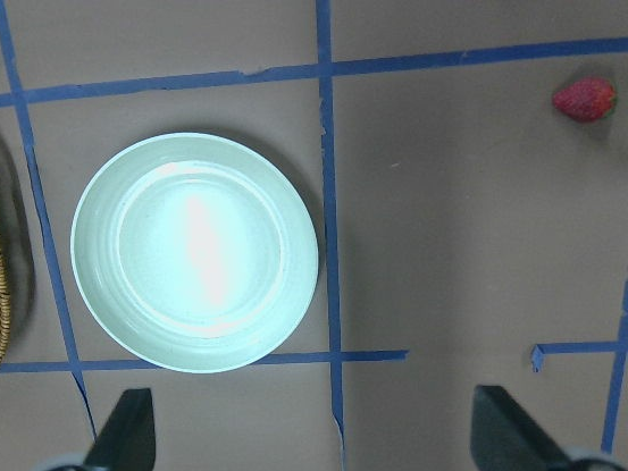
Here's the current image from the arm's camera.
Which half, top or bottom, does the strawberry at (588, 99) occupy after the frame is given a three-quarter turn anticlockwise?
bottom
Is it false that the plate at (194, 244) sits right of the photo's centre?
yes
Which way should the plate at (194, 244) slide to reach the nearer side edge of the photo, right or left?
left
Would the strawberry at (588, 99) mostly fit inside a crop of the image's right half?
yes
